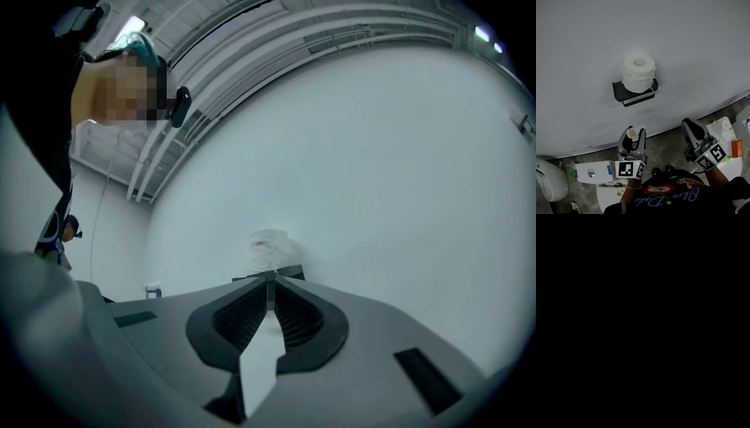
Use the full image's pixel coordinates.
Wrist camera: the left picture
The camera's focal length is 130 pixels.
which of pixel (305, 249) and pixel (221, 191) does the camera see from farther away
Answer:
Pixel (221, 191).
From this vantage point, how far off is pixel (264, 207)?
Answer:
18.0 in.
please estimate depth for the roll at (272, 245)
Answer:
11.2 in.
What's the range from the camera to pixel (352, 274)?
Answer:
9.8 in.
Judge whether pixel (223, 144) lies more than 20 in away from the camera. Answer yes or no.
Answer:
Yes.
Give the depth of pixel (214, 272) relative to the camera.
Answer:
18.8 in.
Compute the depth of pixel (201, 269) in camera coordinates.
Answer:
20.8 in.
